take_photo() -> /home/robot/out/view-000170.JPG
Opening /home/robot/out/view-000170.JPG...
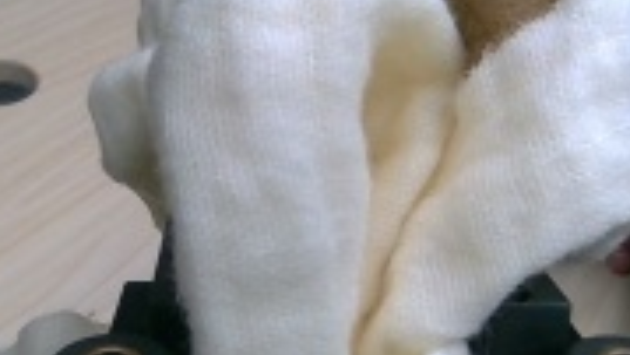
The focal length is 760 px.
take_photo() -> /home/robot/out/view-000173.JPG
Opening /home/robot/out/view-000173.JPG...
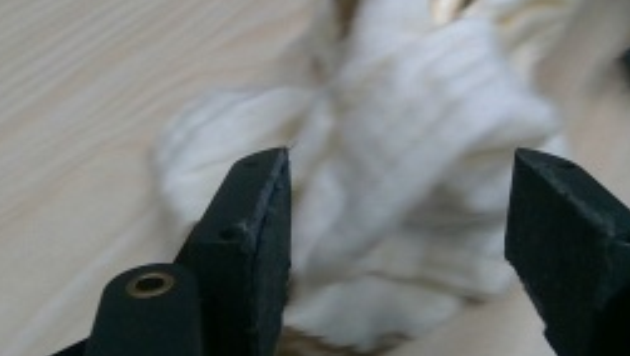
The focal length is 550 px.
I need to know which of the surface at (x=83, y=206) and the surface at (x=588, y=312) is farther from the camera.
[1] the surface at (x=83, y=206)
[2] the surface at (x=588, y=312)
[1] the surface at (x=83, y=206)
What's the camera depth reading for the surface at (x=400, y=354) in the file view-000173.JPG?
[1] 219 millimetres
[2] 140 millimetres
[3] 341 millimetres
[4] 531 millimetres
[2] 140 millimetres
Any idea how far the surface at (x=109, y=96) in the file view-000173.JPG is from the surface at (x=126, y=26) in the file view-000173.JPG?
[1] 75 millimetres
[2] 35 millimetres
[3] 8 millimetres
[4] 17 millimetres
[2] 35 millimetres
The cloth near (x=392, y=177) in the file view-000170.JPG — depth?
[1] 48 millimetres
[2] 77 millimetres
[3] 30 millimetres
[2] 77 millimetres
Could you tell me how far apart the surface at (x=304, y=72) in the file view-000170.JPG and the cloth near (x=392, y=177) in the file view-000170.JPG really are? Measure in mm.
15 millimetres.
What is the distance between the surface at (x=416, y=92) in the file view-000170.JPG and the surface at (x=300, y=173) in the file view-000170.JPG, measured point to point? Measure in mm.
16 millimetres.
